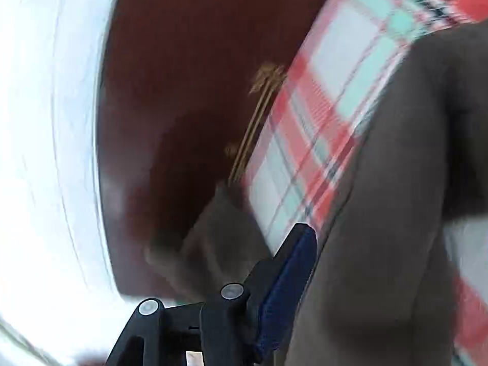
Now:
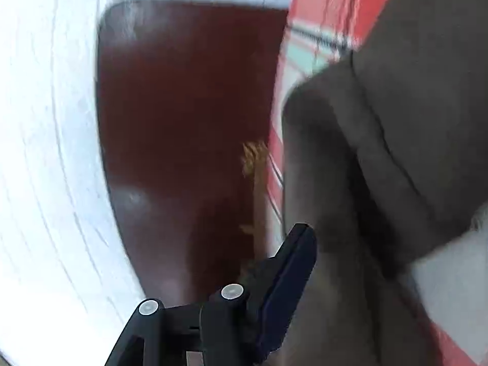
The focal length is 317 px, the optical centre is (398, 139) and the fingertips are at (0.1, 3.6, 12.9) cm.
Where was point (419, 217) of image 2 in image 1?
out of view
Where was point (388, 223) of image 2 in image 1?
[478, 180]
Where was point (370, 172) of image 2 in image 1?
[477, 134]
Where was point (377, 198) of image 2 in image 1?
[475, 157]
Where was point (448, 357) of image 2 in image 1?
[467, 311]
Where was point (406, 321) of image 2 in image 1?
[442, 269]
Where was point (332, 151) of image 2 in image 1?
[441, 106]
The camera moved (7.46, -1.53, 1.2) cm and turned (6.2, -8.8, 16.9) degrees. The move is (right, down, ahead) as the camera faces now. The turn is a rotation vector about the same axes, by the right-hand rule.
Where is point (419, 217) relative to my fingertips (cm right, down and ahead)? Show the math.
Match in image 1: out of view, so can't triangulate
Depth ~ 13.6 cm
Right of the camera = (x - centre x) * depth / focal length = (419 - 398) * 13.6 / 317 = 0.9 cm
Down from the camera = (y - centre y) * depth / focal length = (217 - 139) * 13.6 / 317 = 3.3 cm
Offset = (right, down, depth) - fingertips = (0.9, 3.3, 13.6) - (0.1, 3.6, 12.9) = (0.8, -0.3, 0.7) cm
Between the fingers? maybe
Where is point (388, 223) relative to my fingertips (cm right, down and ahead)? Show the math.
Match in image 1: (478, 180)
Lens distortion: small
With the camera's turn undone = (478, 180) rotated by (-6.2, 8.8, -16.9) degrees = (548, 184)
Disparity in x = 548 - 388 = 160 px
Pixels from centre = 548 - 398 = 150 px
Depth = (focal length * move right - pixels from centre * move ahead) / disparity = (317 * 7.46 - 150 * 1.2) / 160 = (2364.82 - 180) / 160 = 2184.82 / 160 = 13.7 cm
Right of the camera = (x - centre x) * depth / focal length = (388 - 398) * 13.7 / 317 = -0.4 cm
Down from the camera = (y - centre y) * depth / focal length = (223 - 139) * 13.7 / 317 = 3.6 cm
Offset = (right, down, depth) - fingertips = (-0.4, 3.6, 13.7) - (0.1, 3.6, 12.9) = (-0.5, 0.0, 0.8) cm
Between the fingers? maybe
